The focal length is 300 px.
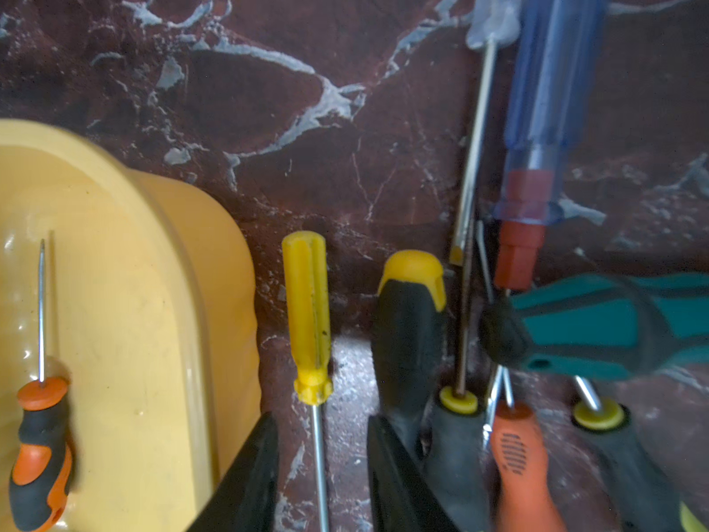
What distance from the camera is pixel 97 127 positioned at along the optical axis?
126 mm

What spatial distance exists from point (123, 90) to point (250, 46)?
2.48 inches

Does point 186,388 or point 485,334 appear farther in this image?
point 485,334

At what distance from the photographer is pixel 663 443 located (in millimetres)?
133

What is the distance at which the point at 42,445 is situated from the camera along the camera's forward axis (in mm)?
142

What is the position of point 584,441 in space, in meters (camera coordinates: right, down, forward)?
(0.093, 0.067, 0.136)

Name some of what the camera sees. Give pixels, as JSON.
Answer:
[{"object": "yellow clear-plastic-handled screwdriver", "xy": [312, 359]}]

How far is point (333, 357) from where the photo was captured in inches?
5.42

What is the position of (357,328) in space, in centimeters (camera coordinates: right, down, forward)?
(0.0, 2.6, 13.4)

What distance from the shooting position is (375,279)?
0.130 m

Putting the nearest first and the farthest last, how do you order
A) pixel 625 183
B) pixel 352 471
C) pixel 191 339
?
pixel 191 339, pixel 625 183, pixel 352 471

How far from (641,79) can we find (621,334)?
80mm

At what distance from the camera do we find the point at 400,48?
11.3 centimetres

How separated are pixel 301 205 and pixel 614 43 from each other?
0.118m

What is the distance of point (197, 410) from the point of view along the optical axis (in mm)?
70

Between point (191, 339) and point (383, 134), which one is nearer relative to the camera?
point (191, 339)

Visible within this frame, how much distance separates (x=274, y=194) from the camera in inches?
4.96

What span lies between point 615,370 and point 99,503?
25.7 cm
